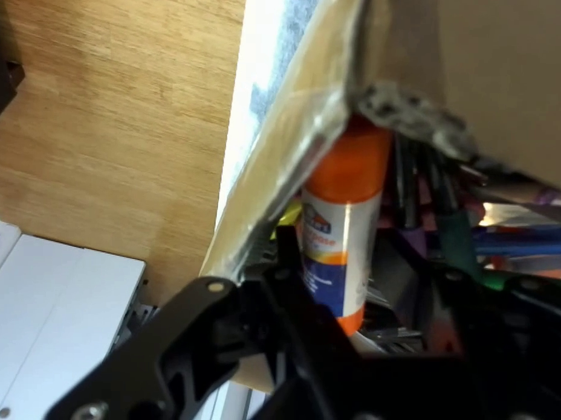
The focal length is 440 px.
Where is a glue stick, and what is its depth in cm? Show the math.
Pixel: (343, 227)
Edges: (297, 220), (374, 232)
Size in the image = √((374 − 297)² + (232 − 220)²) = 78 px
Actual size ≈ 2.7 cm
Depth = focal length × actual size ÷ size in the image = 440 × 2.7 ÷ 78 = 15.2 cm
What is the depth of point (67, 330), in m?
2.321
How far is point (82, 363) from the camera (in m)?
2.239
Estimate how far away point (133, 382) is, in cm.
8.5
